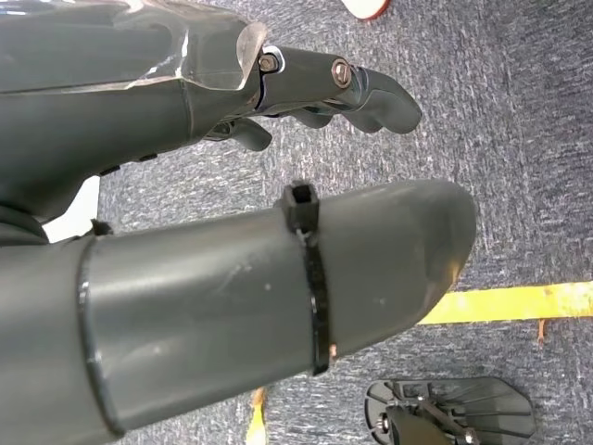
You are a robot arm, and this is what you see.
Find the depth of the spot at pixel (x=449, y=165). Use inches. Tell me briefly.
It's roughly 24.4 inches from the lens.

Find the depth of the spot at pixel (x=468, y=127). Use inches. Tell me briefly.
It's roughly 24.2 inches from the lens.

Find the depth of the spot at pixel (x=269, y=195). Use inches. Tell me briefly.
It's roughly 31.9 inches from the lens.

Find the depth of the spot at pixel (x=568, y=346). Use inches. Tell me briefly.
It's roughly 19.4 inches from the lens.

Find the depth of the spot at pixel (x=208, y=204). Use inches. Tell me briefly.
It's roughly 35.1 inches from the lens.

